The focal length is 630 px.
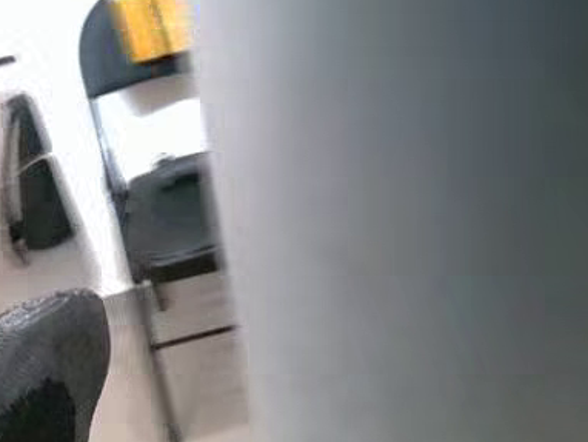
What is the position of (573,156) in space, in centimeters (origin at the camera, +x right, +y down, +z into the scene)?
(2.4, -0.6, 5.6)

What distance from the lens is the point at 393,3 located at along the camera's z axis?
0.057m

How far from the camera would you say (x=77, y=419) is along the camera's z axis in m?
0.077

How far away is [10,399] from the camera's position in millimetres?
66

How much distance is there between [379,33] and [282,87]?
0.010 m

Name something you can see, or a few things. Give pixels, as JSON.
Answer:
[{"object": "leg", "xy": [481, 253]}, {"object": "black folding chair", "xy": [150, 190]}]

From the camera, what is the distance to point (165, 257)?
938 millimetres

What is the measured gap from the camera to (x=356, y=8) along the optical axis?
5.8cm

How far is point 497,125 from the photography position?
2.21 inches

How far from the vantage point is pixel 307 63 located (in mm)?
58

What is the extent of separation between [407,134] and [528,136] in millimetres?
10

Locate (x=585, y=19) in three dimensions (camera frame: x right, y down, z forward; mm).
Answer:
(24, -16, 53)

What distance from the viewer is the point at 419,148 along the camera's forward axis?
0.190ft
